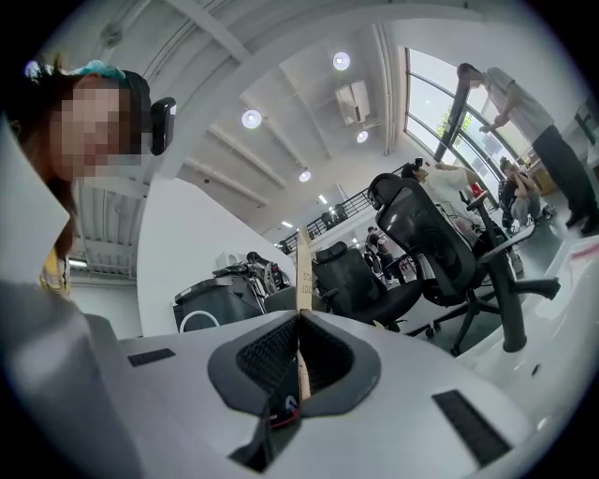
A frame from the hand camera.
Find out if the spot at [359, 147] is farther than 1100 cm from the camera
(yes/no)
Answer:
No.
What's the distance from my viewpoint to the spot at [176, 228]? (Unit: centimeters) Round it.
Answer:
Approximately 182 cm.
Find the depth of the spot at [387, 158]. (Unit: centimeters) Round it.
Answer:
Approximately 499 cm.
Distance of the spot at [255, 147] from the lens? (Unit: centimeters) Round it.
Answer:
Approximately 447 cm.
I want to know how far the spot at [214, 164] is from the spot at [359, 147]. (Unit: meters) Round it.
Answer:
Approximately 5.91 m.
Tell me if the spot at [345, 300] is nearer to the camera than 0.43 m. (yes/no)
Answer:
No.
